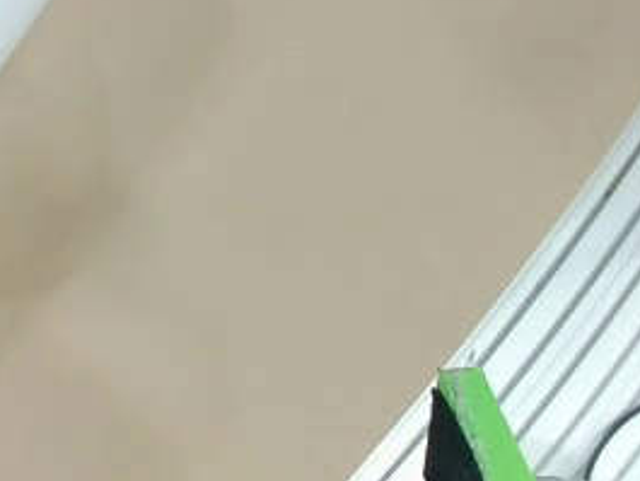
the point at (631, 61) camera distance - 0.536 meters
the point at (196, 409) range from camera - 0.490 meters
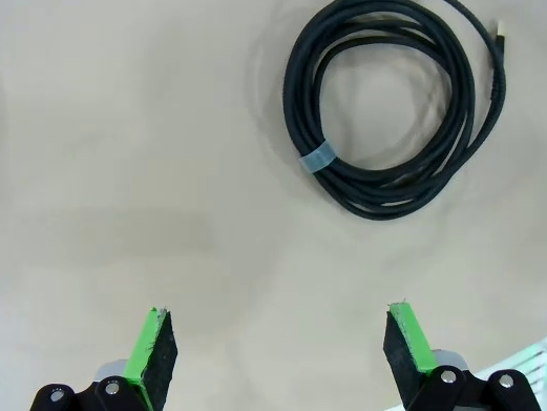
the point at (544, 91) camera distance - 0.224 meters
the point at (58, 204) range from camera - 0.207 meters
